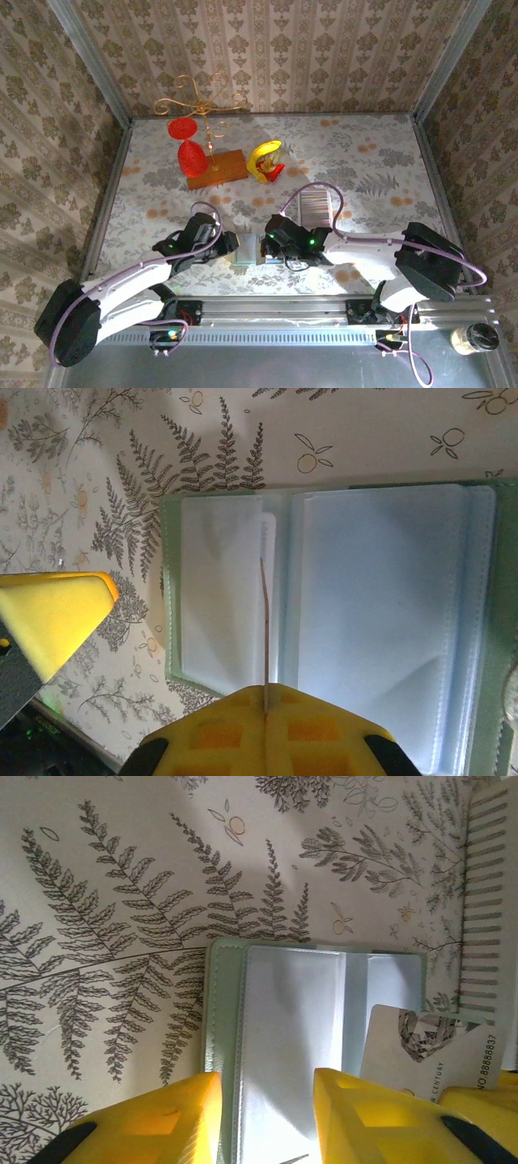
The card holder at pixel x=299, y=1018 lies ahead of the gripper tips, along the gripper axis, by 49mm.
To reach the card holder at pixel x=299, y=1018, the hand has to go right.
